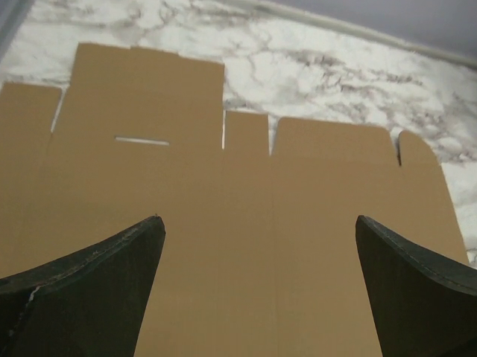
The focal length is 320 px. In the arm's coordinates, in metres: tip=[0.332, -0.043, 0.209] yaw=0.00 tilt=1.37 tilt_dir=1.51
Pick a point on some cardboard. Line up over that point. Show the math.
Cardboard: at (258, 294)
Going straight down, the gripper lands at: (213, 292)
Error right in the picture ≈ 0.046 m
Error up in the picture ≈ 0.000 m
Picture right, in the arm's axes = (cos(yaw), sin(yaw)) = (cos(0.00), sin(0.00)) = (1.000, 0.000)
Picture up, in the arm's axes = (-sin(yaw), cos(yaw)) = (0.000, 1.000)
Move = error right × picture right + error up × picture up = 0.046 × (1.000, 0.000) + 0.000 × (0.000, 1.000) = (0.046, 0.000) m
Target = tip + move = (0.332, -0.043) + (0.046, 0.000) = (0.378, -0.043) m
Distance to move = √(0.046² + 0.000²) = 0.046 m
Lined up before moving (within 0.02 m)? 0.046 ≥ 0.02, so no
